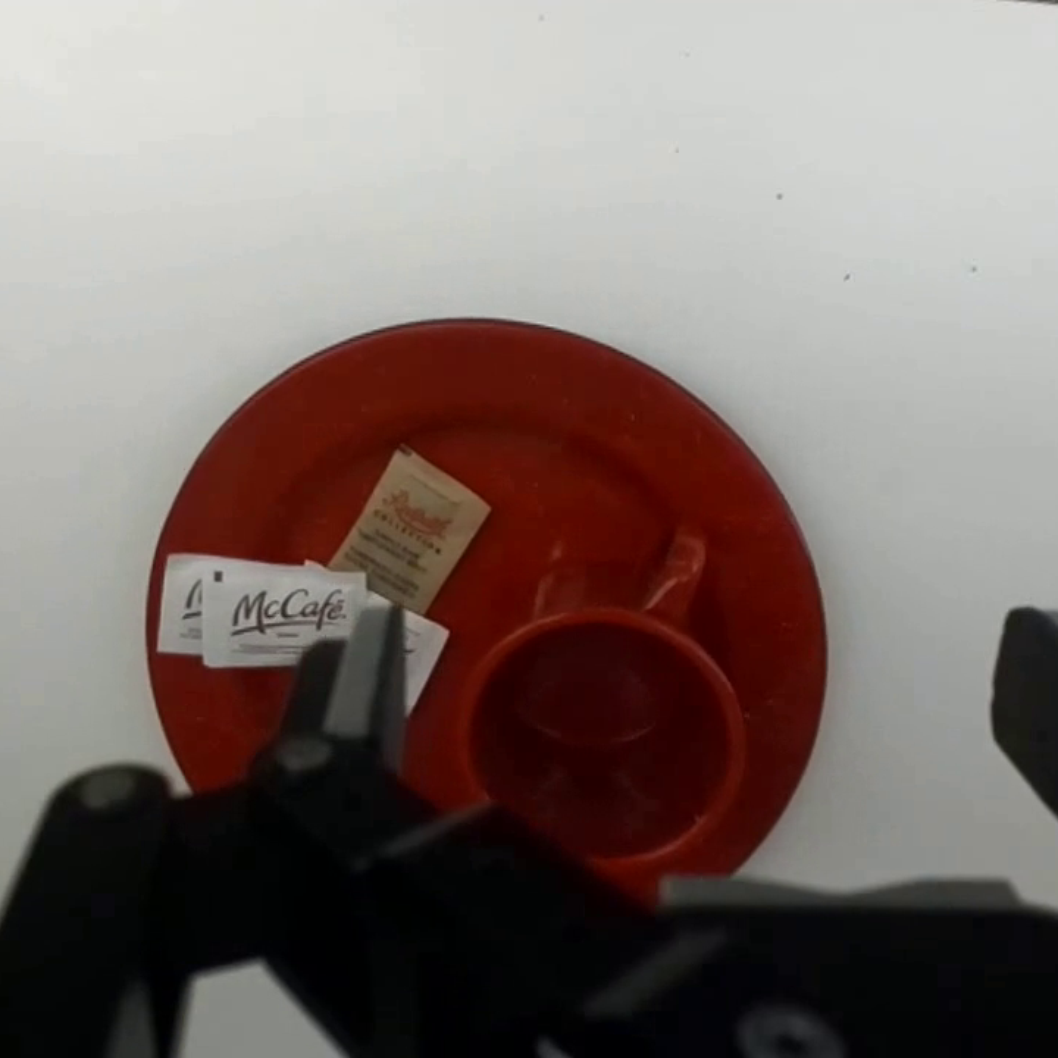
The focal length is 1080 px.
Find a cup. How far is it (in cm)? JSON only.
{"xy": [604, 722], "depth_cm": 42.9}
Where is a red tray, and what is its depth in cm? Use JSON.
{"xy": [598, 457], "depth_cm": 40.4}
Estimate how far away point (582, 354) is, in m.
0.380
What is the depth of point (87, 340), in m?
0.423
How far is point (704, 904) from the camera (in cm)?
9.8
